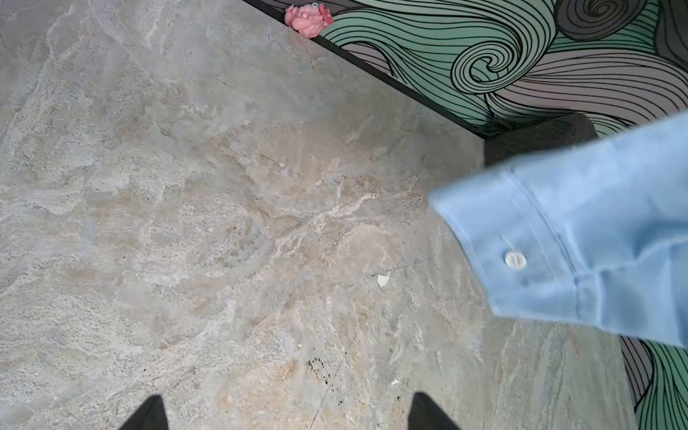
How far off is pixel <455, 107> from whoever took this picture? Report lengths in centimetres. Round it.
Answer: 70cm
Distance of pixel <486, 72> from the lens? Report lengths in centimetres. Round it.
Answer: 64cm
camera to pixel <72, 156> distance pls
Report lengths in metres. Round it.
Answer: 0.30m
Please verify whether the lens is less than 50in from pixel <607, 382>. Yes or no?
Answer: yes
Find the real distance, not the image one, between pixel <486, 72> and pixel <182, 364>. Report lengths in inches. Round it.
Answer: 24in
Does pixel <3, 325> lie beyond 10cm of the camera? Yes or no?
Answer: yes
